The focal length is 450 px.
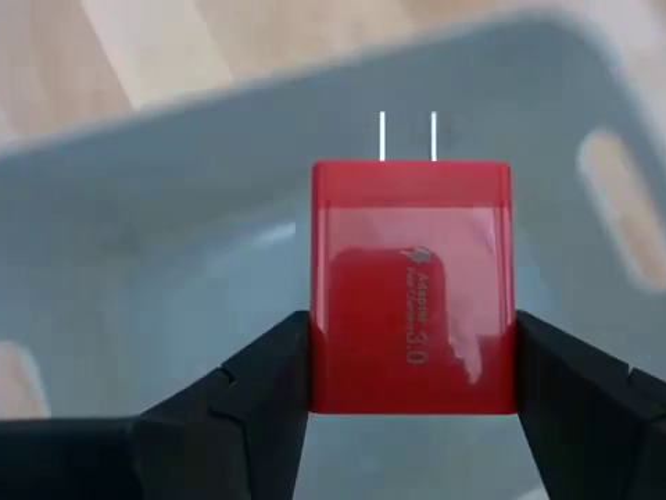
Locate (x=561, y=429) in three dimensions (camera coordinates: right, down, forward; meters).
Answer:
(0.040, 0.031, 0.075)

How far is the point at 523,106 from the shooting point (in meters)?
0.22

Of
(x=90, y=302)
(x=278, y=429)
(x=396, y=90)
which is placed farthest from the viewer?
(x=396, y=90)

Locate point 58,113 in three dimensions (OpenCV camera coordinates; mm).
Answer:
(-117, -58, 200)

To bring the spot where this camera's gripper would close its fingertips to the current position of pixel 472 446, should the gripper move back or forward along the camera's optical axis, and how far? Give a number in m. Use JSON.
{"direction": "forward", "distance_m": 0.074}

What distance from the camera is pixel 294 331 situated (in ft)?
0.30

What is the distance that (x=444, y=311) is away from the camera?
0.09 metres

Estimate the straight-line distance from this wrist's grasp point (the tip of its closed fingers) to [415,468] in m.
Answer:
0.10

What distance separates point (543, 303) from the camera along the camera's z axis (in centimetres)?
19.8

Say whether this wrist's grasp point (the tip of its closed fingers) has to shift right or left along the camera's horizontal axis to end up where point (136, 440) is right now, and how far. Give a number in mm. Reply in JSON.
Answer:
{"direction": "left", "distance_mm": 35}

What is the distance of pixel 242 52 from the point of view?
214 millimetres

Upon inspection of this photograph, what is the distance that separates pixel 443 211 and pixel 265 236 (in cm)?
11.2

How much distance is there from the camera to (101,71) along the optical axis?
20.6 centimetres

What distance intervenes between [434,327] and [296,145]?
0.443 feet

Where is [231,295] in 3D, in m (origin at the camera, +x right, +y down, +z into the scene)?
(-0.042, 0.019, 0.189)

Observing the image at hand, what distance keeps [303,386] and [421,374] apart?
0.02 metres

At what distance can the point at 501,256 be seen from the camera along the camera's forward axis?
9.3cm

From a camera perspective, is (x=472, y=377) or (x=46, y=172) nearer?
(x=472, y=377)

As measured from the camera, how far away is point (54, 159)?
0.20 meters

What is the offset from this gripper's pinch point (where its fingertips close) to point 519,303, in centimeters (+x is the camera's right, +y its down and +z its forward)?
(6.6, 0.5, 8.9)

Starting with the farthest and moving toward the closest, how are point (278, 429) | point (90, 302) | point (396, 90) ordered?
point (396, 90)
point (90, 302)
point (278, 429)

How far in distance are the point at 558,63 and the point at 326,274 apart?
20.4cm

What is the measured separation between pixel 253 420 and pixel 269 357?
16 mm

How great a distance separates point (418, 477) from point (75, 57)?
23.2 cm

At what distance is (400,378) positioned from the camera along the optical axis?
9.1 centimetres

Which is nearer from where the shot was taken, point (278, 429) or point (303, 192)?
point (278, 429)

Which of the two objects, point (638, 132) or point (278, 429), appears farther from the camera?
point (638, 132)
